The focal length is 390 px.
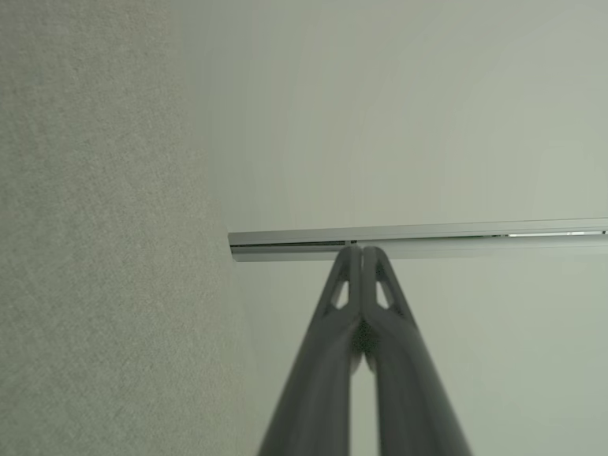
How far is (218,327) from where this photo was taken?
1.254 ft

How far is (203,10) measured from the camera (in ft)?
2.074

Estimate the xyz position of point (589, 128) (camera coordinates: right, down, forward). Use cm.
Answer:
(49.8, -17.7, 60.0)

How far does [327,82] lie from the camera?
25.26 inches

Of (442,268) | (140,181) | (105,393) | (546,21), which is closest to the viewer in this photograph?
(105,393)

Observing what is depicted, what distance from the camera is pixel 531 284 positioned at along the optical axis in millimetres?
728

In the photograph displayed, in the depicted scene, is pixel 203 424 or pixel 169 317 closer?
pixel 169 317

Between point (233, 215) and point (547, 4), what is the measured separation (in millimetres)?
643

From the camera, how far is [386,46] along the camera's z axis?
0.606 m

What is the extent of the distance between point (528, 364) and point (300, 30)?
2.723 feet

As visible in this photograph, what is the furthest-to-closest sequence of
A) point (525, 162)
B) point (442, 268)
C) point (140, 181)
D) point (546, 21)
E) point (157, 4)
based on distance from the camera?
point (442, 268) > point (525, 162) > point (546, 21) > point (157, 4) > point (140, 181)

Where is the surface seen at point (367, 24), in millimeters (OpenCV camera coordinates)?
(100, -323, 599)

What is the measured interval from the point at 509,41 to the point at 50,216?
2.140ft

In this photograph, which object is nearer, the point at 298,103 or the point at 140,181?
the point at 140,181

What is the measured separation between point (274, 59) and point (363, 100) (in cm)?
15.8

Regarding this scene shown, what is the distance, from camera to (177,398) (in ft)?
0.982

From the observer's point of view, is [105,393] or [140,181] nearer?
[105,393]

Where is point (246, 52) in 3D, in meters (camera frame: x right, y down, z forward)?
(-0.091, -0.284, 0.645)

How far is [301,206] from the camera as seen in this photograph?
733 mm

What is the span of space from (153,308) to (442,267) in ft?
1.962

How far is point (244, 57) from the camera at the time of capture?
2.127 feet

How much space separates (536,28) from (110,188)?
64.6cm

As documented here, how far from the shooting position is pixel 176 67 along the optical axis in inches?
13.43
